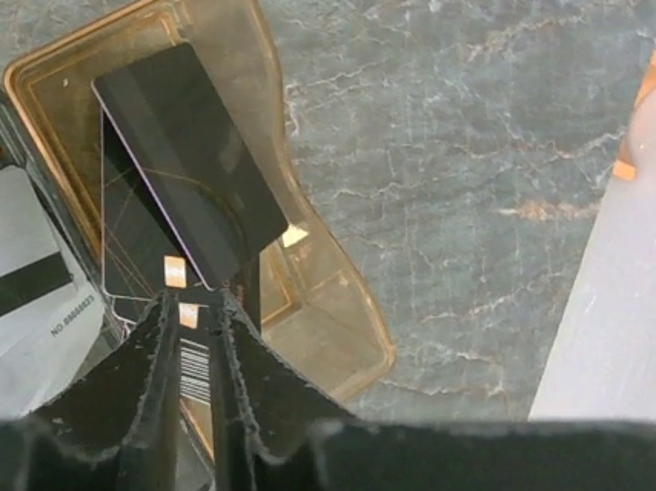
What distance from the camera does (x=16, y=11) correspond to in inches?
8.72

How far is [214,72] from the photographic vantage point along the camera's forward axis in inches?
10.32

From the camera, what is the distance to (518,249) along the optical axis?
1.231 feet

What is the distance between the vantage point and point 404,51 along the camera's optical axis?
30.9 centimetres

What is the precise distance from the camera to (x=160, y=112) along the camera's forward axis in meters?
0.230

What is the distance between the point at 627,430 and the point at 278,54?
25.9 cm

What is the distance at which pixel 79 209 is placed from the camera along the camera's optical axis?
23.2cm

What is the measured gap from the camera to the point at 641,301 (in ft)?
1.346

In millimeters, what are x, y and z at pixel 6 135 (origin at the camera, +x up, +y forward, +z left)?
(41, 227, 118)

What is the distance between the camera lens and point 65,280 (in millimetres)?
235

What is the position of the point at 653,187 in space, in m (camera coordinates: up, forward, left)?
(0.033, 0.414, -0.180)

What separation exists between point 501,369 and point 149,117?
254 millimetres

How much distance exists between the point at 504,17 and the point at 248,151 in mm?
154

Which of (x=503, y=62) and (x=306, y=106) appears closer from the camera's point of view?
(x=306, y=106)

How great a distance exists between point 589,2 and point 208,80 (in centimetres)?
21.2

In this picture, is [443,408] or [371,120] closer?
[371,120]

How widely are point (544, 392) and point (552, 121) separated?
0.510 ft

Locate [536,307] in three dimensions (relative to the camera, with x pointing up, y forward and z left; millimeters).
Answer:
(-34, 393, -111)

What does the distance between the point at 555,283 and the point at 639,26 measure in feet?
0.464

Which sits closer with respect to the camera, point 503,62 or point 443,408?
point 503,62

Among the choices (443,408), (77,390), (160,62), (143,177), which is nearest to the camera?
(77,390)

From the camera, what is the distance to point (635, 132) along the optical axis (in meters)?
0.405

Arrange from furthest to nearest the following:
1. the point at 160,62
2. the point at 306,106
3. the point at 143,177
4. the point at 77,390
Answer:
the point at 306,106, the point at 160,62, the point at 143,177, the point at 77,390
